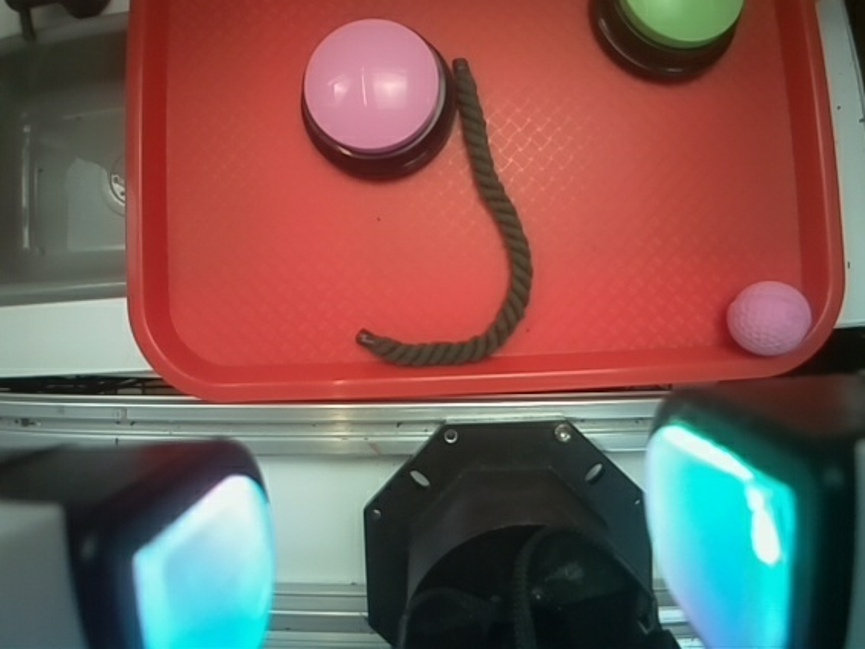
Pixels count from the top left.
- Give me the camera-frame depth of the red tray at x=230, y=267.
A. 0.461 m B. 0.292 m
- B
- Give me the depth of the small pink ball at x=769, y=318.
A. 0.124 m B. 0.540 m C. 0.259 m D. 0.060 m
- C
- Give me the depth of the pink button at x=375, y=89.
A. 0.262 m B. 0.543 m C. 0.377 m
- A
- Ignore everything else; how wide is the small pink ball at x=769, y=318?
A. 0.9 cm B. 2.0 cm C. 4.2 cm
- C
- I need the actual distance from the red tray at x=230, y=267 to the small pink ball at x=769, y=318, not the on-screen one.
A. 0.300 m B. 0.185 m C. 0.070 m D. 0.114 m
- A
